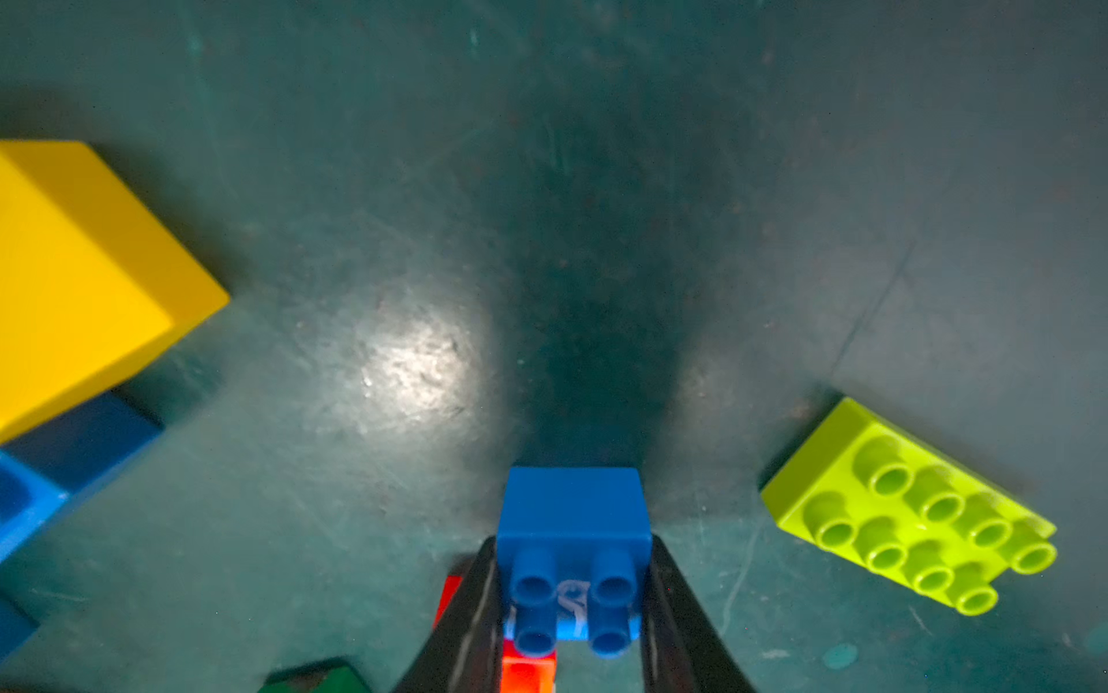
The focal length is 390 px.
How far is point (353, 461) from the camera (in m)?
0.094
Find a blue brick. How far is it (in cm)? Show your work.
Pixel: (575, 540)
Endpoints: (498, 562), (648, 562)
Span in pixels = 648 − 498 = 150 px
Real span ≈ 3.0 cm
Depth = focal length × real span / span in pixels = 390 × 3.0 / 150 = 7.8 cm
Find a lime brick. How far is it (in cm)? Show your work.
Pixel: (867, 494)
Endpoints: (878, 574), (949, 458)
Span in pixels = √((949 − 878)² + (574 − 458)²) = 136 px
Real span ≈ 3.0 cm
Depth = focal length × real span / span in pixels = 390 × 3.0 / 136 = 8.6 cm
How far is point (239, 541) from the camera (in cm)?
10.2
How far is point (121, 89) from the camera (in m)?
0.064
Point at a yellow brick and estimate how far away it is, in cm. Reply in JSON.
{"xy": [105, 292], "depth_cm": 6.1}
